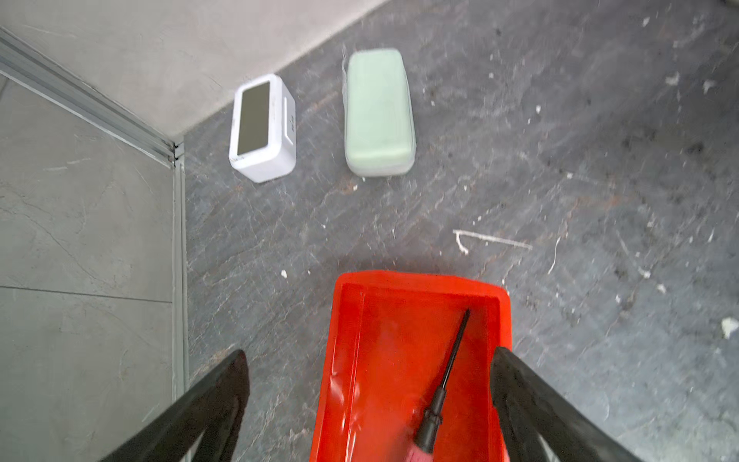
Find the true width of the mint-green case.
Approximately 0.076 m
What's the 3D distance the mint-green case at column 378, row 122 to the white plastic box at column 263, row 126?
Approximately 0.161 m
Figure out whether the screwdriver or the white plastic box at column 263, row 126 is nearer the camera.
The screwdriver
